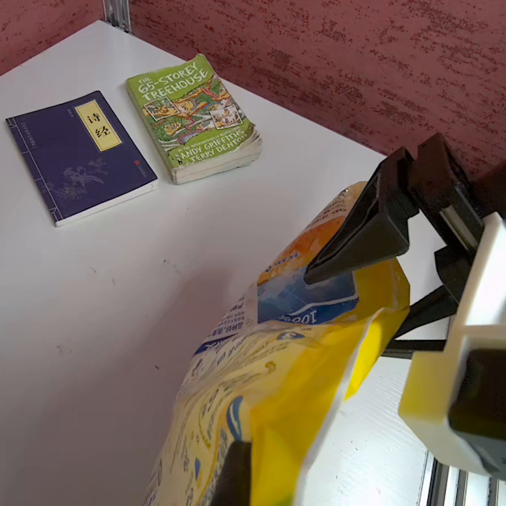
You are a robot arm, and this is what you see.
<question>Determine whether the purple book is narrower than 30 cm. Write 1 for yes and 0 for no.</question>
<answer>1</answer>
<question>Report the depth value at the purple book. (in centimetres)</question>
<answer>about 48.4 cm</answer>
